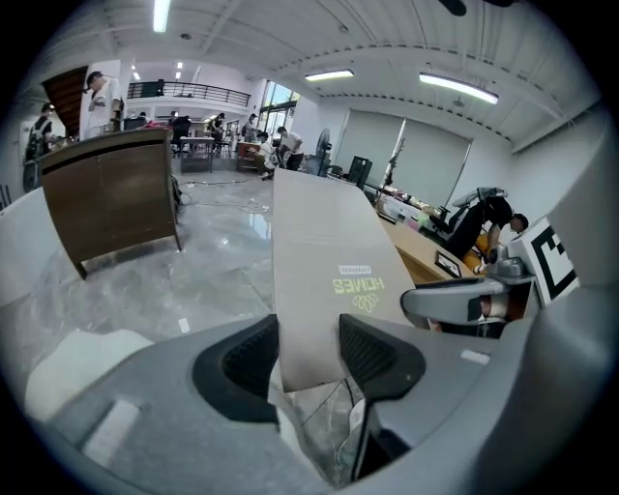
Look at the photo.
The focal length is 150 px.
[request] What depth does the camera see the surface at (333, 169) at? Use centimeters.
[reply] 395.7 centimeters.
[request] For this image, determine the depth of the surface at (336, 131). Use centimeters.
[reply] 365.3 centimeters.
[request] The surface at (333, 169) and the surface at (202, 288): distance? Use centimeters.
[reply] 434.6 centimeters.
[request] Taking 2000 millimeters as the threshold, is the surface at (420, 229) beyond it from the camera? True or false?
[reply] True.
